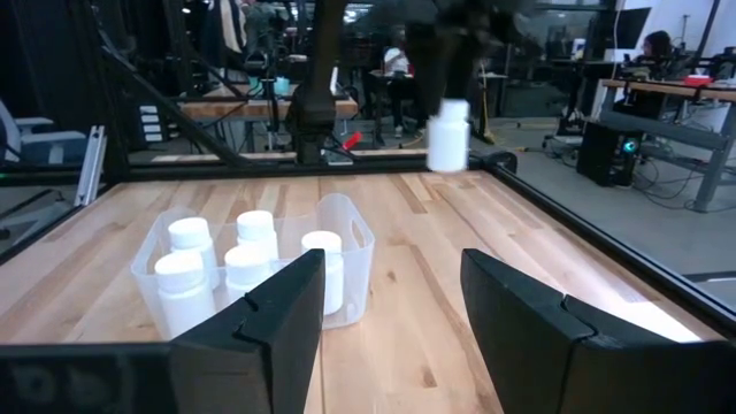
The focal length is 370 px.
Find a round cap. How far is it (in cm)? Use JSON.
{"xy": [188, 230], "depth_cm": 29.3}
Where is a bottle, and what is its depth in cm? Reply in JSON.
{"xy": [185, 292], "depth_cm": 28.3}
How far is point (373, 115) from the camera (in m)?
4.688
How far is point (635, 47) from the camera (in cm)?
321.9
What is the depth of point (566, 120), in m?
4.032
